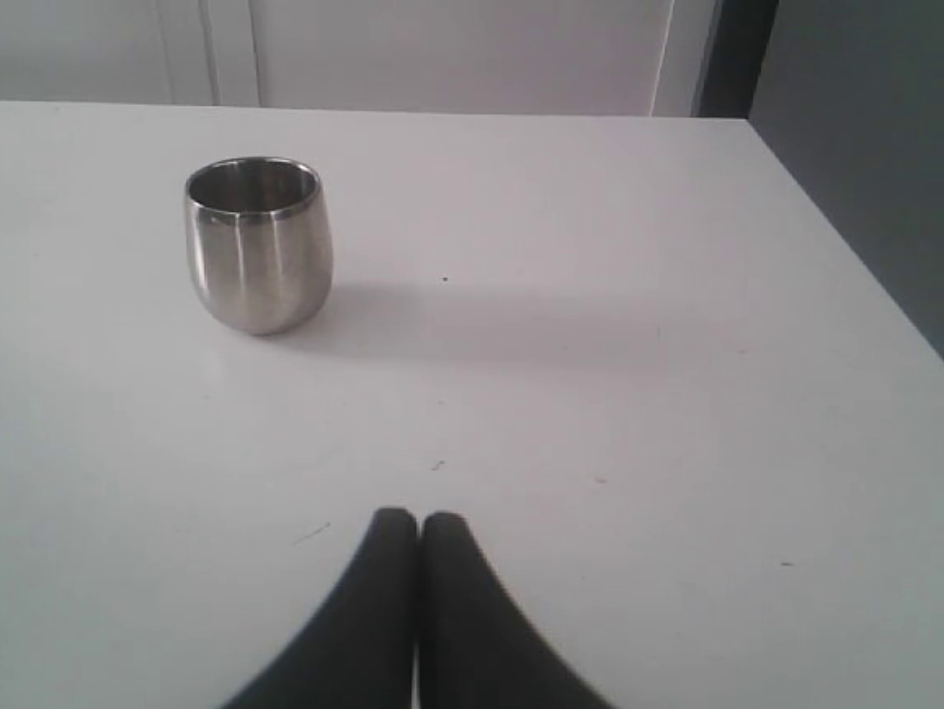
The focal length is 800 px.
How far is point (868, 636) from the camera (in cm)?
29.3
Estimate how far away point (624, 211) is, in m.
0.560
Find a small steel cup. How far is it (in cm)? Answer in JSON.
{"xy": [252, 298], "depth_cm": 40.9}
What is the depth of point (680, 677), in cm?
27.8
